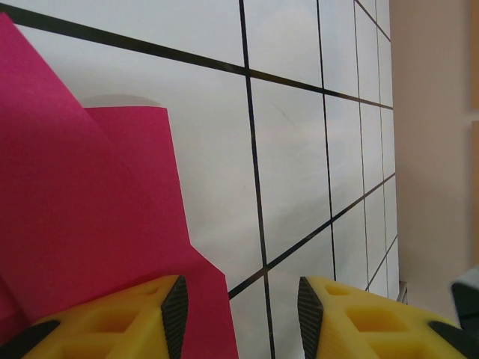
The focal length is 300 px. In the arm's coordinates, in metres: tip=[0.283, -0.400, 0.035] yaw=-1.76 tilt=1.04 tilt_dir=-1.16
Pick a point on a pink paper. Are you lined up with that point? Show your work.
Pink paper: at (93, 224)
Where the gripper would land if it went straight down: (199, 279)
Gap right in the image ≈ -0.038 m
Gap up in the image ≈ 0.022 m
Image right, in the arm's axes = (cos(yaw), sin(yaw)) = (cos(-1.76), sin(-1.76)) = (-0.188, -0.982)
Image up, in the arm's axes = (-sin(yaw), cos(yaw)) = (0.982, -0.188)
Move = gap right * image right + gap up * image up = -0.038 * (-0.188, -0.982) + 0.022 * (0.982, -0.188) = (0.029, 0.033) m
New position = tip + move = (0.283, -0.400) + (0.029, 0.033) = (0.312, -0.367) m
Length of the move = sqrt(0.029^2 + 0.033^2) = 0.044 m
Lined up (within 0.02 m)? 0.044 >= 0.02, so no
